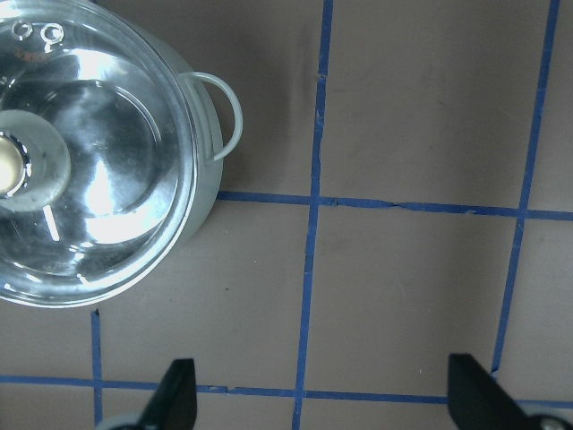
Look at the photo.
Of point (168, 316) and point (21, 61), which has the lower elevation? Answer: Point (168, 316) is lower.
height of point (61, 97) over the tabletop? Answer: It's 4.8 centimetres up.
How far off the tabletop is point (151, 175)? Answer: Its height is 4.8 centimetres.
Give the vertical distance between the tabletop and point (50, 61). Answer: It's 7.0 centimetres up.
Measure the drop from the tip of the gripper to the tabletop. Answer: I'd estimate 31.3 centimetres.
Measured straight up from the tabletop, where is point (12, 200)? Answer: Its height is 18.2 centimetres.
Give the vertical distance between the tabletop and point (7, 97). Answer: It's 6.3 centimetres up.
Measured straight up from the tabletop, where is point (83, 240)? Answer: It's 6.9 centimetres up.
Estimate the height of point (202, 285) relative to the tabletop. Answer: Its height is 0.0 centimetres.
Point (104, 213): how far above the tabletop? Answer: Its height is 5.2 centimetres.
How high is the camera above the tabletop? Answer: It's 45.8 centimetres up.
